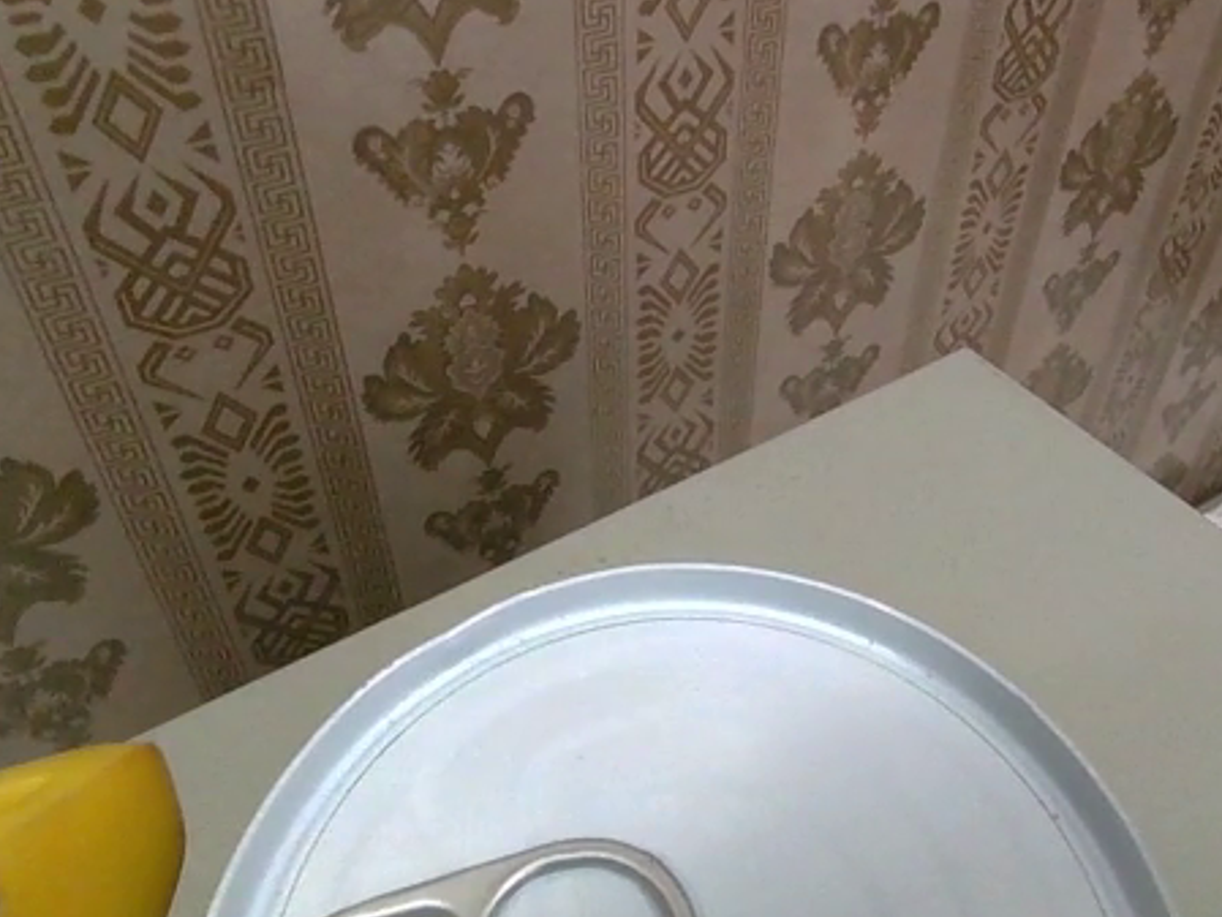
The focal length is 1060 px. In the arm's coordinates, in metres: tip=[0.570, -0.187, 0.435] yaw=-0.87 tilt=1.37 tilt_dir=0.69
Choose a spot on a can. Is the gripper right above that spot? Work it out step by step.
Can: at (692, 806)
Going straight down, the gripper lands at: (707, 786)
Gap right in the image ≈ -0.001 m
Gap up in the image ≈ -0.003 m
Image right, in the arm's axes = (cos(yaw), sin(yaw)) = (cos(-0.87), sin(-0.87)) = (0.645, -0.764)
Image up, in the arm's axes = (-sin(yaw), cos(yaw)) = (0.764, 0.645)
Move = gap right × image right + gap up × image up = -0.001 × (0.645, -0.764) + (-0.003) × (0.764, 0.645) = (-0.003, -0.001) m
Target = tip + move = (0.570, -0.187) + (-0.003, -0.001) = (0.567, -0.188) m
Length of the move = √((-0.003)² + (-0.001)²) = 0.003 m
Lined up (within 0.02 m)? 0.003 < 0.02, so yes
